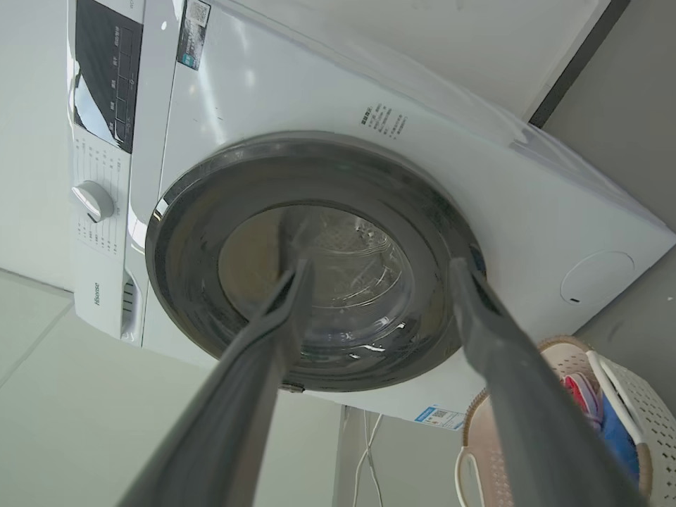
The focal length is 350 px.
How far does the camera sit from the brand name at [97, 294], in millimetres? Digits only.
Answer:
610
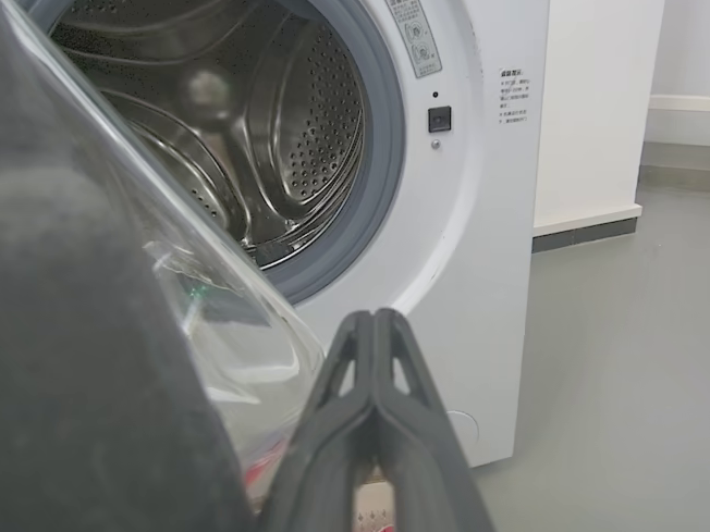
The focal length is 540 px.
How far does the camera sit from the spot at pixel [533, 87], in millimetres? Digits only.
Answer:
484
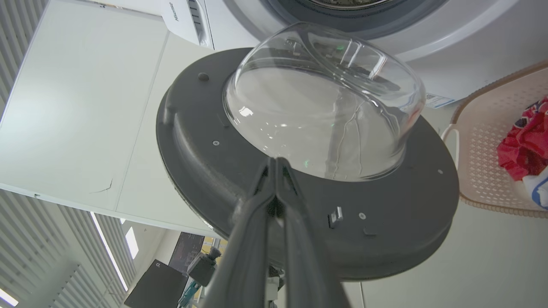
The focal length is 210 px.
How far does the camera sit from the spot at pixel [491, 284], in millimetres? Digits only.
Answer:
425
